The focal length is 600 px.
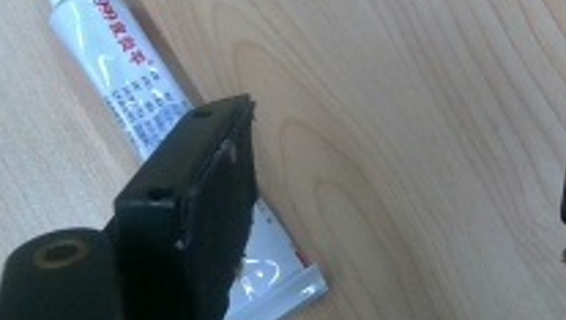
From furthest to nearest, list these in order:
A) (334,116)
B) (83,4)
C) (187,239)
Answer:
(334,116), (83,4), (187,239)

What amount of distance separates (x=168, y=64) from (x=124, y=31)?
0.02 meters

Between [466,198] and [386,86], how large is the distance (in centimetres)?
4.5

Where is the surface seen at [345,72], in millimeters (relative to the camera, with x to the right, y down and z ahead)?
(21, -29, 193)

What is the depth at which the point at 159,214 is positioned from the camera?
0.07m

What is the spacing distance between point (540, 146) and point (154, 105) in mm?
125

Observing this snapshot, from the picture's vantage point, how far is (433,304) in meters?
0.19

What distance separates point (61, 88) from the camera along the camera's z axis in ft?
0.62

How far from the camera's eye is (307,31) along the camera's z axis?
19.4 cm

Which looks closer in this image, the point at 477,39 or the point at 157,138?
the point at 157,138

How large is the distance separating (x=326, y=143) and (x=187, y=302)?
4.74 inches

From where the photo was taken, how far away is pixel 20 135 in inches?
7.42

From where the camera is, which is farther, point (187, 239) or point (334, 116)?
point (334, 116)

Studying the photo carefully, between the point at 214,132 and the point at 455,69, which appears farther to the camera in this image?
the point at 455,69

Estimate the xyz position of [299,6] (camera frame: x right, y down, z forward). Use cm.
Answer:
(0.6, -5.1, 19.4)

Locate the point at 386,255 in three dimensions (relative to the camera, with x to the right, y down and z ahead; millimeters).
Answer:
(33, 30, 189)

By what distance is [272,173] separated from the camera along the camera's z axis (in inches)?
7.47

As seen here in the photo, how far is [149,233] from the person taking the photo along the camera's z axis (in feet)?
0.24

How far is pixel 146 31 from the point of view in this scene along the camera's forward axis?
19.2cm

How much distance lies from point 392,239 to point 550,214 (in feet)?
0.18

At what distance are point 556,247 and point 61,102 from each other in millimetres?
165

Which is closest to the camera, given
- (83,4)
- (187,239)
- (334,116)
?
(187,239)

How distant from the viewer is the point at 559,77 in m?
0.20
